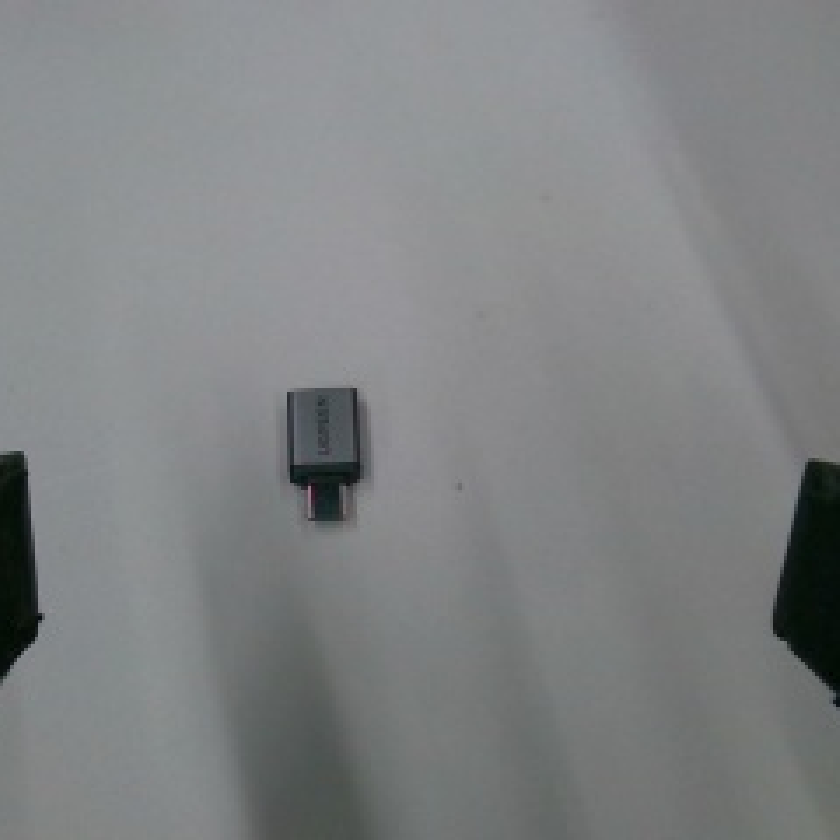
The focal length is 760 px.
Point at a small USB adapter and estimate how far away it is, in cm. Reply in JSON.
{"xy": [327, 407], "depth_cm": 15.4}
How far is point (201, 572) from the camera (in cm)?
15.1
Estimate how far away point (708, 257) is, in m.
0.171
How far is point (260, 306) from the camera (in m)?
0.170
